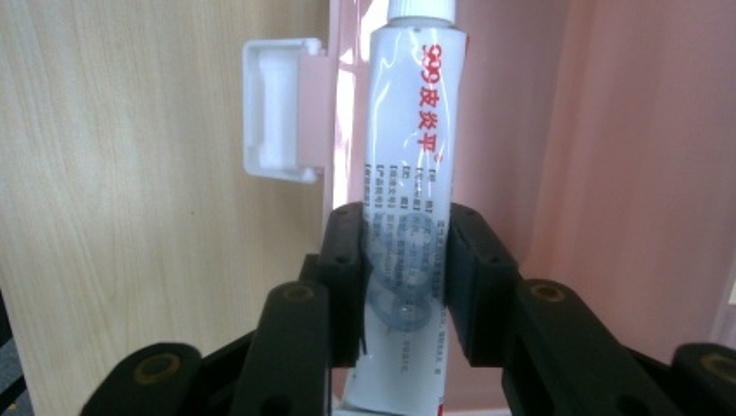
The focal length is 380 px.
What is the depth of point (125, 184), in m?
0.23
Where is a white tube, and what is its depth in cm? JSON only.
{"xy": [394, 385], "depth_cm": 8.7}
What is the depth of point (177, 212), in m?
0.24
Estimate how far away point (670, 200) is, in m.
0.17
